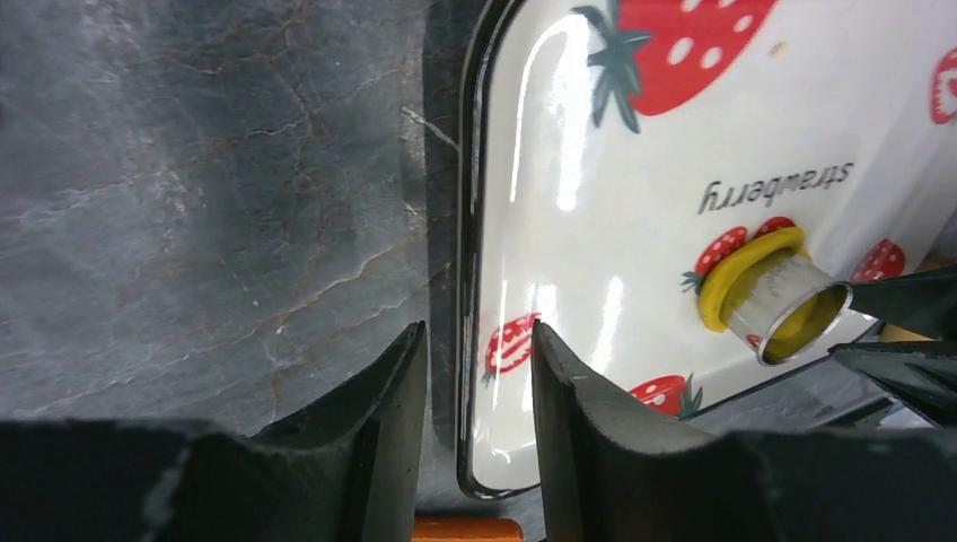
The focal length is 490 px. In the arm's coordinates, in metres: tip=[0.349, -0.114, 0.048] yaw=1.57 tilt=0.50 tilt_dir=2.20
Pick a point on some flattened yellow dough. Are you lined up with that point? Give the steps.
Flattened yellow dough: pixel (735, 272)
Spot straight below the gripper: (434, 264)
Offset right in the image: about 0.164 m
Offset up in the image: about -0.045 m
Image right, in the arm's axes = (cos(yaw), sin(yaw)) = (cos(1.57), sin(1.57)) = (0.001, 1.000)
Image up, in the arm's axes = (-sin(yaw), cos(yaw)) = (-1.000, 0.001)
Move = offset right * image right + offset up * image up = 0.164 * (0.001, 1.000) + (-0.045) * (-1.000, 0.001) = (0.045, 0.164) m
Target = tip + move = (0.349, -0.114) + (0.045, 0.164) = (0.394, 0.050) m
Distance to move = sqrt(0.045^2 + 0.164^2) = 0.170 m
Lined up (within 0.02 m)? 0.170 >= 0.02, so no
